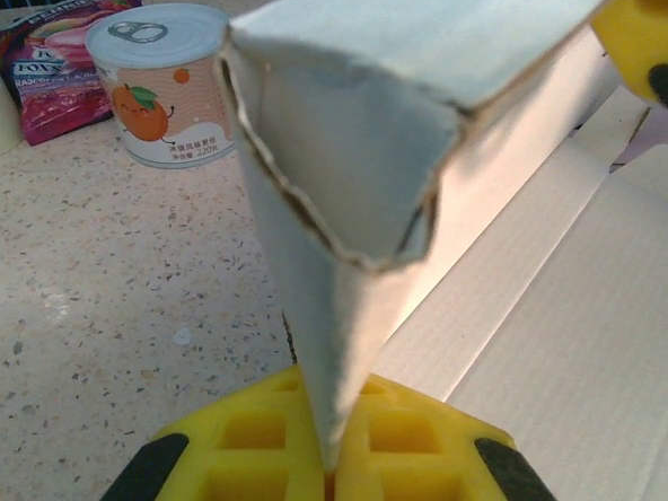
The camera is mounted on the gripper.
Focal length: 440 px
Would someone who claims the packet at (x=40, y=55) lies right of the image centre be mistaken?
yes
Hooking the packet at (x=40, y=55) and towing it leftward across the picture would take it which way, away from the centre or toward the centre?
away from the centre
